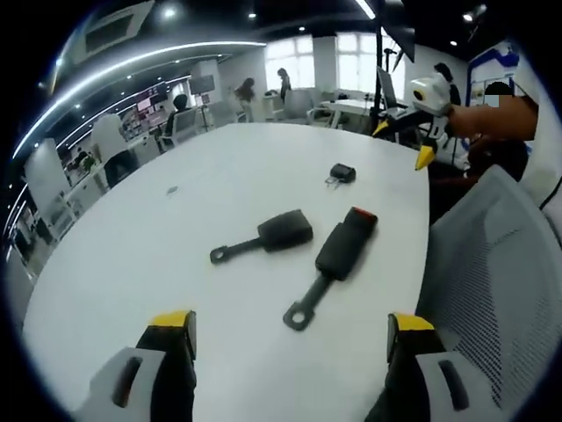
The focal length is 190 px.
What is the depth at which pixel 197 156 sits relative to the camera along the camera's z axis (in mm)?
589

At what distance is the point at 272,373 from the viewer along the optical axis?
14.1 cm

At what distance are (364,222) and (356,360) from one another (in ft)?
0.621

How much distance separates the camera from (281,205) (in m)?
0.340

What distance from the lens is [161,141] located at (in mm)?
1956

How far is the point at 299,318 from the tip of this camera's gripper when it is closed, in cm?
8.4

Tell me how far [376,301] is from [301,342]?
101 millimetres

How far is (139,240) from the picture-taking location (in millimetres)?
280

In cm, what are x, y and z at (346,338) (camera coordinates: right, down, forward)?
(6.2, 12.4, 16.6)

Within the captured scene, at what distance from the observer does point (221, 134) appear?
787 mm

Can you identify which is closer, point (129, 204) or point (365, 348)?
point (365, 348)

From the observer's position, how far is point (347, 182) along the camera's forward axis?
391 millimetres

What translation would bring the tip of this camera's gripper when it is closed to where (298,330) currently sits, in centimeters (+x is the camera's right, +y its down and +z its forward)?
(0.7, 5.6, 6.1)

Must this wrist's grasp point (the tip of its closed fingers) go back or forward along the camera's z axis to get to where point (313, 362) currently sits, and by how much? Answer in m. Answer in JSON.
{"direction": "forward", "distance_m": 0.033}

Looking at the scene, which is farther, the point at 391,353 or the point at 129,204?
the point at 129,204

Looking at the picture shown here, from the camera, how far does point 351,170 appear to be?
0.394 metres

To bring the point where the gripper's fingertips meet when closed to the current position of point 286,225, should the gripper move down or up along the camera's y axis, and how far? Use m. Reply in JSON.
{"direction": "up", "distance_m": 0.056}

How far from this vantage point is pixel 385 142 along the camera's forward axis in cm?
62.5

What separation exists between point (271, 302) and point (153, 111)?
389.9 cm

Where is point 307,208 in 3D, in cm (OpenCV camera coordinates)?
(3.4, -2.7, 32.8)

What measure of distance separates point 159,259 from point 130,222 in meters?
0.196

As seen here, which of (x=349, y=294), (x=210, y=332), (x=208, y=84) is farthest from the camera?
(x=208, y=84)

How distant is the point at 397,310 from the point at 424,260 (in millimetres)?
103

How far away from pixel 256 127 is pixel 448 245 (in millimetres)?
910

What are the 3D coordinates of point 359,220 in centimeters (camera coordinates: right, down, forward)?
(10.6, -0.5, 26.4)

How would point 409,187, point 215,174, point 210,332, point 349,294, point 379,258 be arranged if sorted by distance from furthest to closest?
1. point 215,174
2. point 409,187
3. point 379,258
4. point 349,294
5. point 210,332

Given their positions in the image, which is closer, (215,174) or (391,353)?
(391,353)
